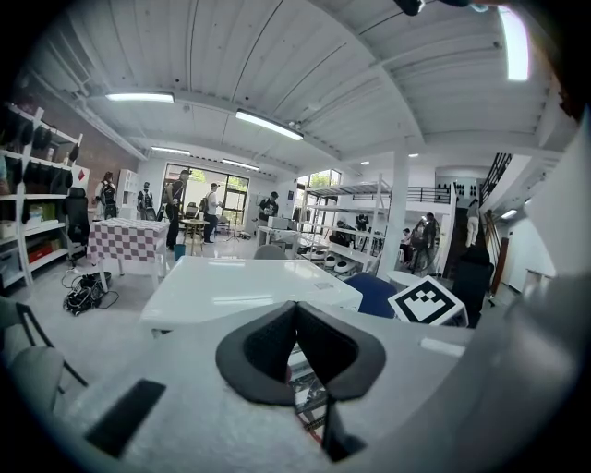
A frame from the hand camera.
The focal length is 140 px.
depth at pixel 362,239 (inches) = 120
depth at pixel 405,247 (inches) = 156
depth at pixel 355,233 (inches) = 90
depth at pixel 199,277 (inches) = 9
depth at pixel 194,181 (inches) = 155
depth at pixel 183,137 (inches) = 104
